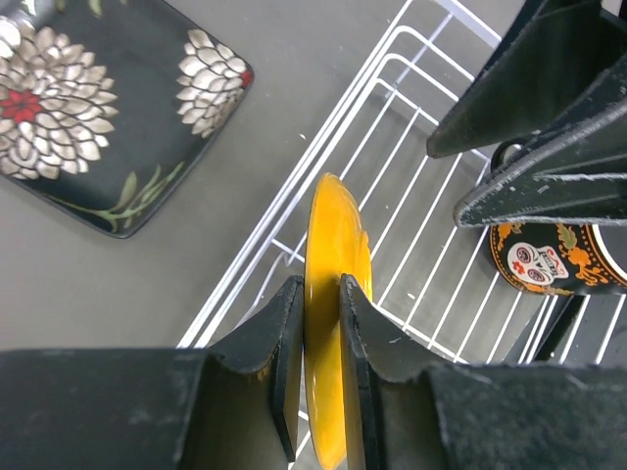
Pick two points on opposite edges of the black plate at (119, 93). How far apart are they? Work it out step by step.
Physical size ≈ 17.0 cm
Edge pixels: (21, 44), (192, 164)
Apparent size = √((192 − 21)² + (164 − 44)²) = 209 px
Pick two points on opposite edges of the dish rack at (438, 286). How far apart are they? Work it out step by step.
Physical size ≈ 31.4 cm
Edge pixels: (298, 160), (549, 326)
Apparent size = √((549 − 298)² + (326 − 160)²) = 301 px
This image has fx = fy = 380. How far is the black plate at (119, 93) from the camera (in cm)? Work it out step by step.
Distance from the camera = focal length × physical size / apparent size = 380 × 17.0 / 209 = 30.9 cm
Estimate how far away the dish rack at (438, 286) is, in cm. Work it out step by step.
Distance from the camera = focal length × physical size / apparent size = 380 × 31.4 / 301 = 39.6 cm
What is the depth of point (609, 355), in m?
0.41
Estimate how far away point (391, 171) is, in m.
0.38
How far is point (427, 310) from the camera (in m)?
0.37
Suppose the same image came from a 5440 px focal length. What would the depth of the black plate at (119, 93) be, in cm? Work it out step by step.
Distance from the camera = focal length × physical size / apparent size = 5440 × 17.0 / 209 = 442.5 cm
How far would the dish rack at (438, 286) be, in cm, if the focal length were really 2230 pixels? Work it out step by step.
Distance from the camera = focal length × physical size / apparent size = 2230 × 31.4 / 301 = 232.6 cm
